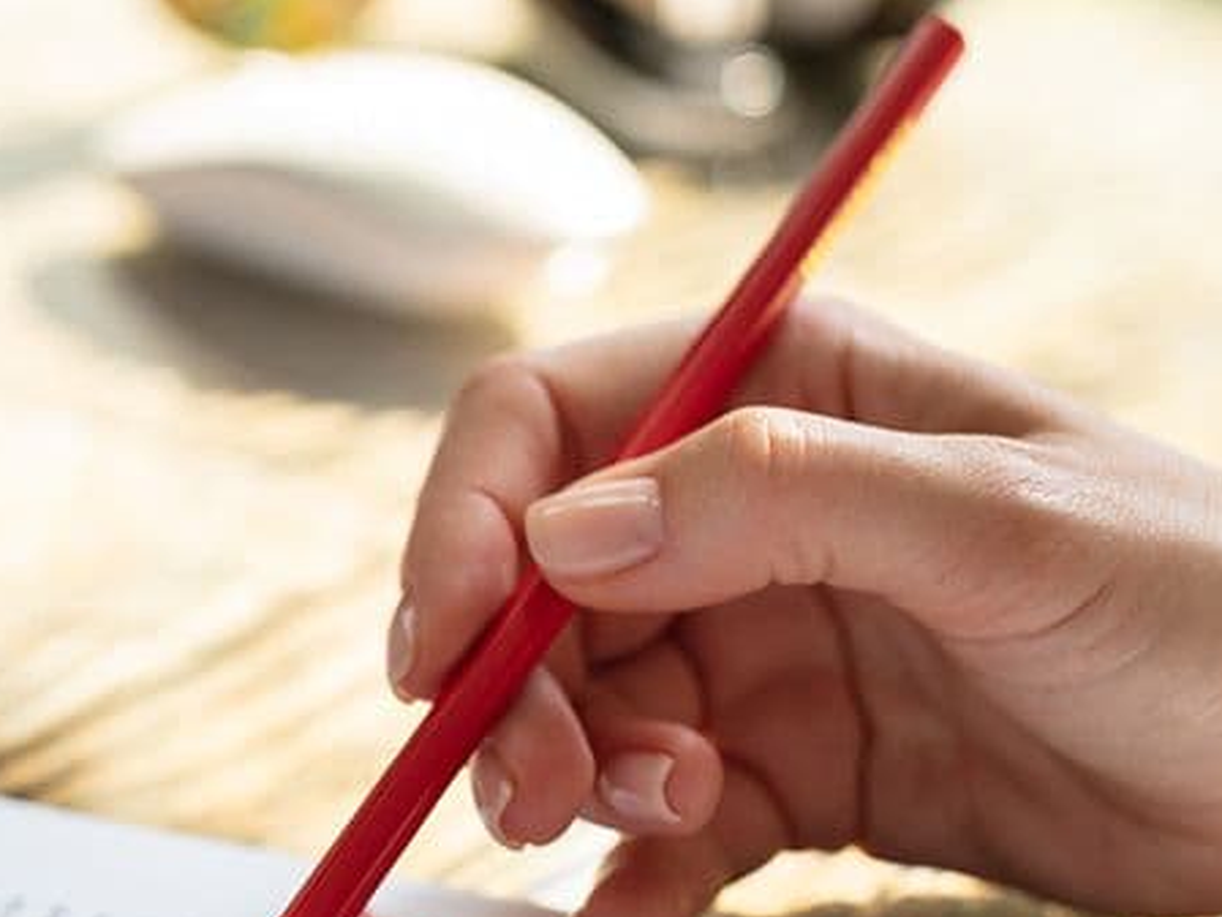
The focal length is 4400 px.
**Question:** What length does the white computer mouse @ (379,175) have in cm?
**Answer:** About 9.7 centimeters

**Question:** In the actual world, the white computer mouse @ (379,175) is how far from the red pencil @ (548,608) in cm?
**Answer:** About 22.0 centimeters

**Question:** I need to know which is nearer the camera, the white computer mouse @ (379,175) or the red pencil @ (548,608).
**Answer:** The red pencil

